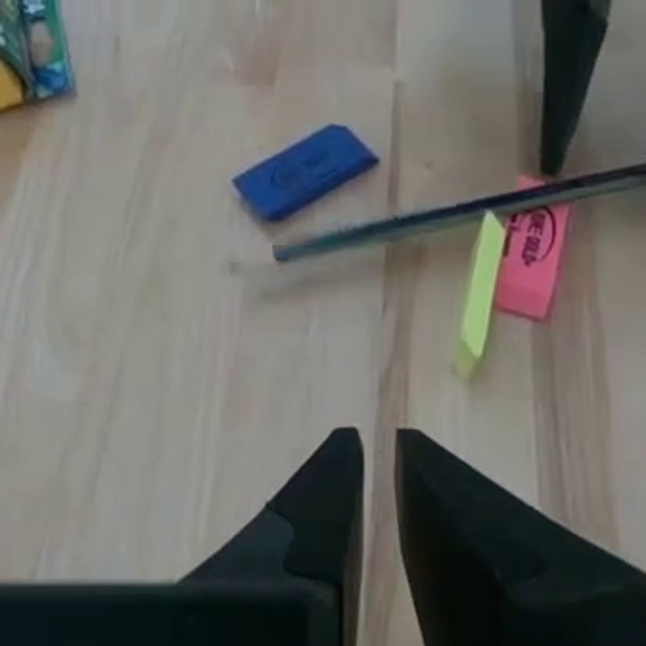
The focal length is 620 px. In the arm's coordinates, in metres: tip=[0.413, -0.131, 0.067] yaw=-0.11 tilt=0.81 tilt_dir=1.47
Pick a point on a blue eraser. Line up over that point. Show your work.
Blue eraser: pixel (303, 169)
Where the gripper would land: (364, 529)
Gap right in the image: about -0.017 m
Gap up in the image: about 0.120 m
Image right, in the arm's axes = (cos(yaw), sin(yaw)) = (cos(-0.11), sin(-0.11)) = (0.994, -0.110)
Image up, in the arm's axes = (-sin(yaw), cos(yaw)) = (0.110, 0.994)
Move = gap right * image right + gap up * image up = -0.017 * (0.994, -0.110) + 0.120 * (0.110, 0.994) = (-0.004, 0.121) m
Target = tip + move = (0.413, -0.131) + (-0.004, 0.121) = (0.409, -0.010) m
Length of the move = sqrt((-0.004)^2 + 0.121^2) = 0.121 m
Already lined up (within 0.02 m)? 0.121 >= 0.02, so no
